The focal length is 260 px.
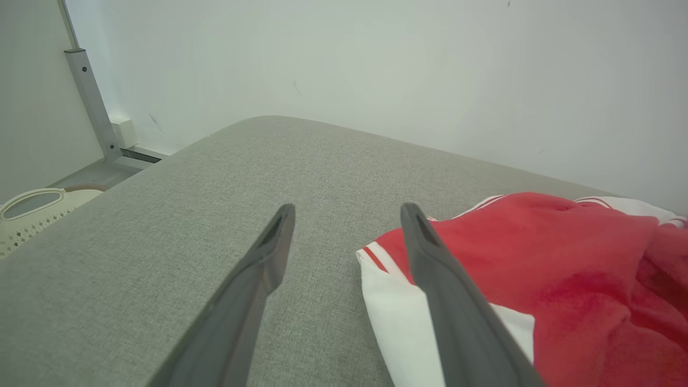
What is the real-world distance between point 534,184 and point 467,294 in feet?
1.33

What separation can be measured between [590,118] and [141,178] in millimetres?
791

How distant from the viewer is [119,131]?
2.450 feet

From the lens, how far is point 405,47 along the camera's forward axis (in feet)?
1.73

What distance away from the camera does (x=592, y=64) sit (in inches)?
18.11

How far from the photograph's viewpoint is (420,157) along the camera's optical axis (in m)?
0.40

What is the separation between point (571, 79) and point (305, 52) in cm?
55.3

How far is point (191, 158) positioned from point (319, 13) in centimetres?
42.5

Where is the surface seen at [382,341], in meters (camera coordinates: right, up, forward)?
(0.023, -0.083, 0.156)

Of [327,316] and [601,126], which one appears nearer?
[327,316]

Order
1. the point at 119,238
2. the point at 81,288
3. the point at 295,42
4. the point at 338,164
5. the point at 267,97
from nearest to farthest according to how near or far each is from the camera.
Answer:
the point at 81,288 → the point at 119,238 → the point at 338,164 → the point at 295,42 → the point at 267,97

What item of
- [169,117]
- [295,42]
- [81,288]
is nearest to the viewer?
[81,288]

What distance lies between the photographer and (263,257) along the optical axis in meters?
0.08

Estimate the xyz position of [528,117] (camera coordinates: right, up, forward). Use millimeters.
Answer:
(392, 188, 535)

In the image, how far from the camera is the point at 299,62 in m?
0.59

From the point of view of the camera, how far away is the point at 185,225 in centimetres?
23.1

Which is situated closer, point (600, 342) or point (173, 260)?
point (600, 342)

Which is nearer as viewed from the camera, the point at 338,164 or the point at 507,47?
the point at 338,164

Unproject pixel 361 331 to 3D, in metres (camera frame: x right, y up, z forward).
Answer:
(0.012, -0.087, 0.177)

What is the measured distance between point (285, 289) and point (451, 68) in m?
0.55

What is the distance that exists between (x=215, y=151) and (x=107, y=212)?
0.480 feet

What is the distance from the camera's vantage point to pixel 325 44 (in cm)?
56.0

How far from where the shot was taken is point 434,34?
505mm
